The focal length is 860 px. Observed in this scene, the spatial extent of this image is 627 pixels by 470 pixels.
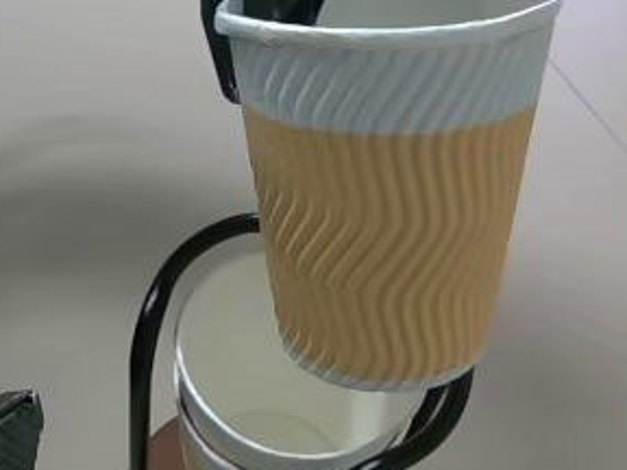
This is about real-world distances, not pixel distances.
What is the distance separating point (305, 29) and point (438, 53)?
24 mm

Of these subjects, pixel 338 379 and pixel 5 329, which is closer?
pixel 338 379

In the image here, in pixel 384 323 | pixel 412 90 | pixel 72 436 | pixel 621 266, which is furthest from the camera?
pixel 621 266

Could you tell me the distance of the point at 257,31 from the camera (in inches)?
6.56

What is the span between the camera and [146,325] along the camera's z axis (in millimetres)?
227

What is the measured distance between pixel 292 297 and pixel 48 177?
26.5cm

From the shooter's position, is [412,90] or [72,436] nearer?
[412,90]

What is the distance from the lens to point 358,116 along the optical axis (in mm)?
164

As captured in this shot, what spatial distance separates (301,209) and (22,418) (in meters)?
0.10

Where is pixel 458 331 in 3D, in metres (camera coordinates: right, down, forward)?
(0.033, 0.022, 0.198)

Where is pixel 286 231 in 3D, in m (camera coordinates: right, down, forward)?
(-0.006, 0.000, 0.189)

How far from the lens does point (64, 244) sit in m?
0.40

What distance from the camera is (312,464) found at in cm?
21.9

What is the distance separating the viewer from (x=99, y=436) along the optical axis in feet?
1.09

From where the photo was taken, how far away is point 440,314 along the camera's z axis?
193 mm

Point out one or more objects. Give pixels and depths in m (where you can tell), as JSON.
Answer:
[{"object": "rippled tan sleeve", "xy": [395, 242], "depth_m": 0.180}, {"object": "wire hoop", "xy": [149, 351]}, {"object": "nested cups", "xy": [262, 451], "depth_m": 0.221}]

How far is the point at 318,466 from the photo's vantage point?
220mm
